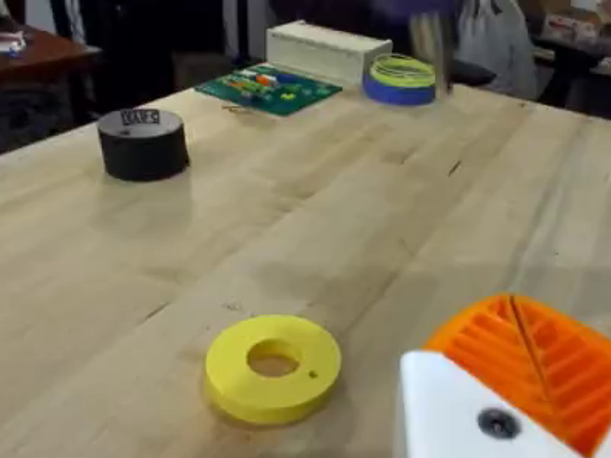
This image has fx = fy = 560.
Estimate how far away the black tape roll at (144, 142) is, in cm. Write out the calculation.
Actual size ~ 8.2 cm
Opposite edges: (101, 150), (185, 138)
Apparent size = sqrt((185 - 101)**2 + (150 - 138)**2) = 85 px
Depth = focal length * actual size / apparent size = 560 * 8.2 / 85 = 54.0 cm
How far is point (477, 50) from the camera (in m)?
1.55
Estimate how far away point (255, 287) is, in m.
0.45
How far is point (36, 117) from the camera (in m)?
2.70
